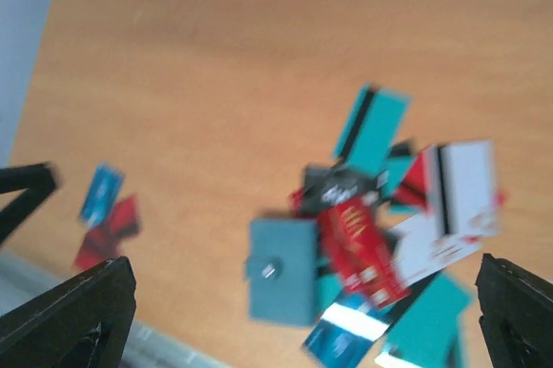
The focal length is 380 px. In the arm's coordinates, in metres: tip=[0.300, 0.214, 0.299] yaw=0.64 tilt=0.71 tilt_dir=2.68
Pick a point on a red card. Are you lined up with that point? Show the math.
Red card: pixel (348, 229)
Where the gripper would land if lowered vertically: (412, 228)
Error right in the picture ≈ -0.063 m
Error up in the picture ≈ -0.002 m
Picture right, in the arm's axes = (cos(yaw), sin(yaw)) = (cos(0.64), sin(0.64)) = (0.802, 0.597)
Picture up, in the arm's axes = (-sin(yaw), cos(yaw)) = (-0.597, 0.802)
Move = error right × picture right + error up × picture up = -0.063 × (0.802, 0.597) + (-0.002) × (-0.597, 0.802) = (-0.049, -0.039) m
Target = tip + move = (0.300, 0.214) + (-0.049, -0.039) = (0.251, 0.175) m
Length of the move = √((-0.049)² + (-0.039)²) = 0.063 m
Lined up (within 0.02 m)? 0.063 ≥ 0.02, so no
